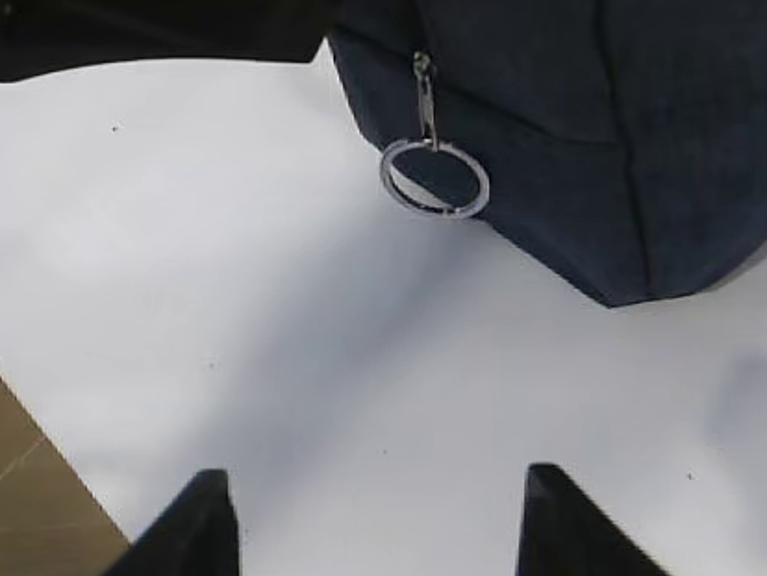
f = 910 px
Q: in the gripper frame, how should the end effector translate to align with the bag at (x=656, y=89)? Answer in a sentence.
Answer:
That's 5.7 centimetres right and 4.4 centimetres up.
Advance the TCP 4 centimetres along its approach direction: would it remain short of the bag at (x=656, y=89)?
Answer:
Yes
